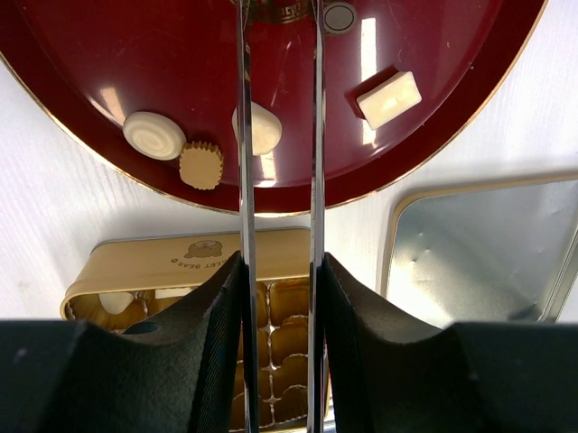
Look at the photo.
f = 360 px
1. What is the longest dimension of the white block at pixel (396,95), in cm?
3.6
2. How wide is the white block at pixel (396,95), so I know how far to open the claw, in cm?
2.2
3. how far away is the white block at pixel (396,95) from the camera in this shot
(in cm)
21.8
4. camera to the plate at pixel (97,62) distance pls
(in cm)
20.4
